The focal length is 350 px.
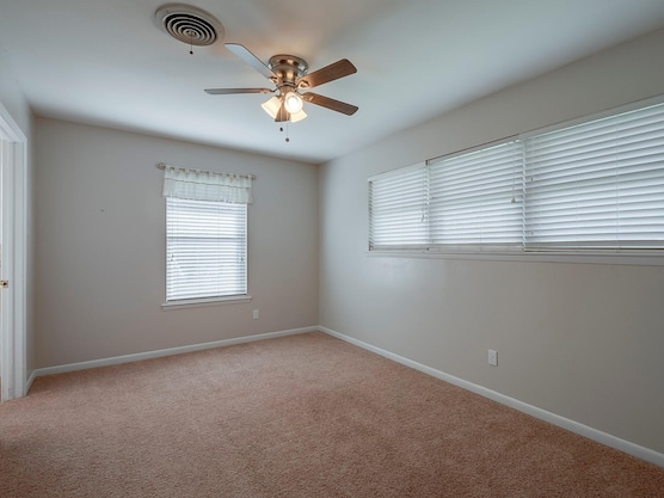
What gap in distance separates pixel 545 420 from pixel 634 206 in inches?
63.3

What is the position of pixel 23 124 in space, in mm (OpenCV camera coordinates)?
(-2569, -1035, 3030)

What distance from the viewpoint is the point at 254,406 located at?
2.81 m

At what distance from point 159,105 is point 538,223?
3341mm

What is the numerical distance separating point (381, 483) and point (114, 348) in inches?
130

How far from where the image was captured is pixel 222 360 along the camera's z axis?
396cm

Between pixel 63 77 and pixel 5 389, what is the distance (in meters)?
2.55

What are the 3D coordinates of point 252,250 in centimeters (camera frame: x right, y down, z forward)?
(-106, 2, 475)

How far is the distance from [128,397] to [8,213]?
5.87 feet

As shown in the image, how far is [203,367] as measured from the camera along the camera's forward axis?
3738mm

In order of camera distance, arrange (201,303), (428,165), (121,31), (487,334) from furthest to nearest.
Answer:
(201,303)
(428,165)
(487,334)
(121,31)

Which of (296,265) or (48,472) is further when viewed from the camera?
(296,265)

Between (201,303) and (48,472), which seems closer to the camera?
(48,472)

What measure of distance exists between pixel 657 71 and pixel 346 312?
147 inches

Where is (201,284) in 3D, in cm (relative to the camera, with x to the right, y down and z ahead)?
(-161, 45, 440)

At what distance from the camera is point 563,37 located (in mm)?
2070

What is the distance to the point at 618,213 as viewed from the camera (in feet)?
7.10

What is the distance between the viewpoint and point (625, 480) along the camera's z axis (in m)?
1.84

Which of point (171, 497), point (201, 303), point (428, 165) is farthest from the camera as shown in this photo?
point (201, 303)

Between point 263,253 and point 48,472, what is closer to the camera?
point 48,472

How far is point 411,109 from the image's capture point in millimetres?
3174

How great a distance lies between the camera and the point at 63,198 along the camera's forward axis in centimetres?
364

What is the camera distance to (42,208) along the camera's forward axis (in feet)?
11.7
